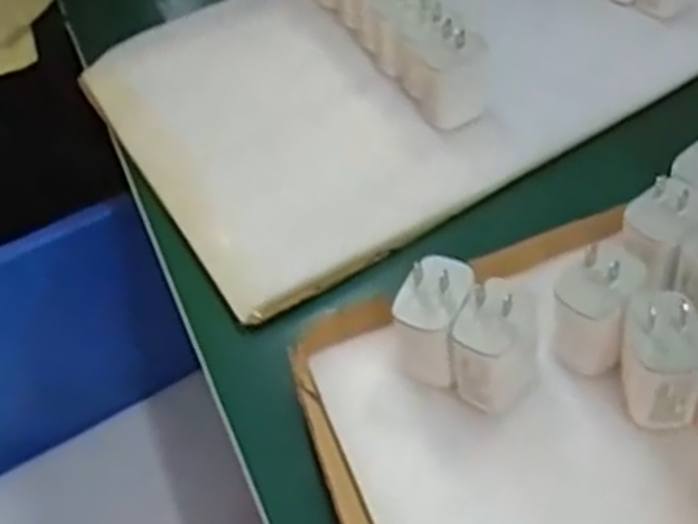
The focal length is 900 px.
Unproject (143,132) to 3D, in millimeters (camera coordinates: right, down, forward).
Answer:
(-124, -79, 549)

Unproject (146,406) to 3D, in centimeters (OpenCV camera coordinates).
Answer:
(-17.6, 12.6, 79.9)

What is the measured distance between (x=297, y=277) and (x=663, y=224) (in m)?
0.187

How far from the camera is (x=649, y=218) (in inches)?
16.17

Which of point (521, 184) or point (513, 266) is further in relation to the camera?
point (521, 184)

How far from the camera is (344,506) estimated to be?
0.382 metres

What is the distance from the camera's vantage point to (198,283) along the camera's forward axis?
496 millimetres

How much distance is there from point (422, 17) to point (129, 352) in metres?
0.411

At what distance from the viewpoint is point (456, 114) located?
52.8 cm

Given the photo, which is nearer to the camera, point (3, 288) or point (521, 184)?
point (521, 184)

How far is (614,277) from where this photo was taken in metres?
0.383

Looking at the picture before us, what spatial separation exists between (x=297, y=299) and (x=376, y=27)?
0.640 ft

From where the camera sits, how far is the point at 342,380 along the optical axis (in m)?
0.432

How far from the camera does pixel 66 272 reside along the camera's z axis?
702 mm

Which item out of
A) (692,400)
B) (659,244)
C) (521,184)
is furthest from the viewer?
(521,184)

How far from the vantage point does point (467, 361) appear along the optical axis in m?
0.394

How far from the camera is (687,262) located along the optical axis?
39.8 centimetres

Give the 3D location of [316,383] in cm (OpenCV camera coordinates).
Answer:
(-1.5, 5.7, 42.9)

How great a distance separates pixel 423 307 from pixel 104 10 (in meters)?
0.433

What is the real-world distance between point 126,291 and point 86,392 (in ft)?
0.326

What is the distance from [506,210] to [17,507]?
0.494 meters

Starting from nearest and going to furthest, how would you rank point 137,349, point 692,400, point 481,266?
point 692,400
point 481,266
point 137,349

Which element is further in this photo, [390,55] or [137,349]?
[137,349]
